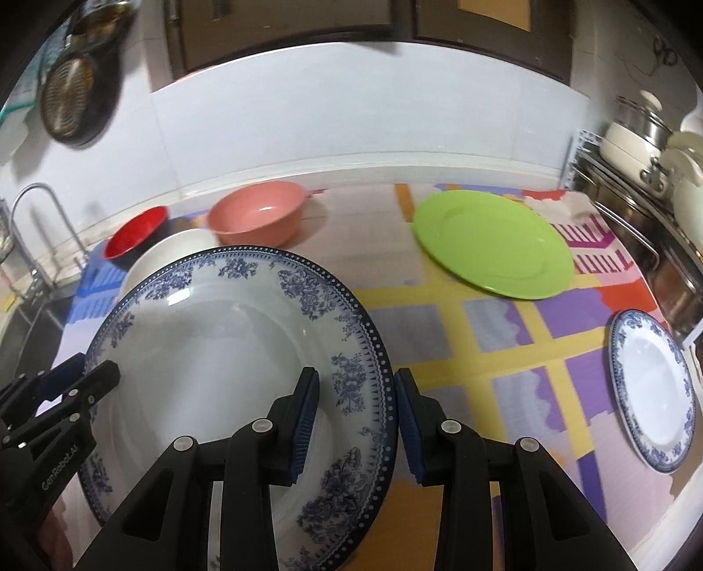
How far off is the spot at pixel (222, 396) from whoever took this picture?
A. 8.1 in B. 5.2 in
B. 5.2 in
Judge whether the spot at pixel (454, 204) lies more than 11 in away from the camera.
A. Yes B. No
A. Yes
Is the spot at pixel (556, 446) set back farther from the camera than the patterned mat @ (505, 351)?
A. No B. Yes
A. No
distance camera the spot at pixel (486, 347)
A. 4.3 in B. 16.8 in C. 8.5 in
C. 8.5 in
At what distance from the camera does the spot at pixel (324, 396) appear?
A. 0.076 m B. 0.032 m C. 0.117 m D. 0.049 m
C. 0.117 m
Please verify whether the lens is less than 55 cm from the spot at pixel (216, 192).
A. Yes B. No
A. Yes
